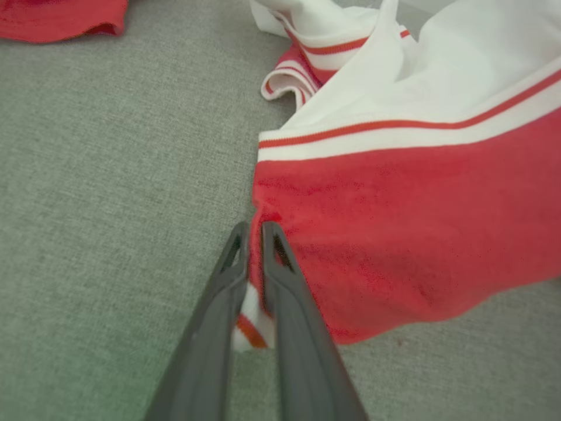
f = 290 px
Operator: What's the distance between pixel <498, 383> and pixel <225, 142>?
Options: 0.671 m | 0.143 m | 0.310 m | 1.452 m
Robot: 0.143 m
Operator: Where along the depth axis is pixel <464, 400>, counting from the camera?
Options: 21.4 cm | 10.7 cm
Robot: 10.7 cm
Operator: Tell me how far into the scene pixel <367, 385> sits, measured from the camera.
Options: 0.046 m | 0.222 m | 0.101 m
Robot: 0.101 m
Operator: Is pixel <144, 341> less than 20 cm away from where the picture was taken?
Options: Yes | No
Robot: Yes
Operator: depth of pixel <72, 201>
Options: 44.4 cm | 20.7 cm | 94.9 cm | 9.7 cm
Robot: 9.7 cm
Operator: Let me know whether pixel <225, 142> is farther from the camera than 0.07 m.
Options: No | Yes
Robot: Yes
